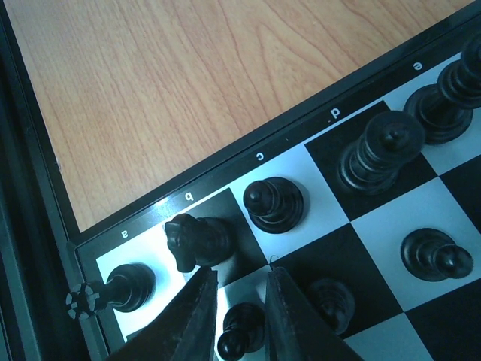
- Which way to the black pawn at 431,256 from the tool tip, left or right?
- Right
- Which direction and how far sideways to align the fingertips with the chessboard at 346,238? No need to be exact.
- Right: 0.03 metres
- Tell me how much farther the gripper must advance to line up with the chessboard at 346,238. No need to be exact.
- 0.01 metres
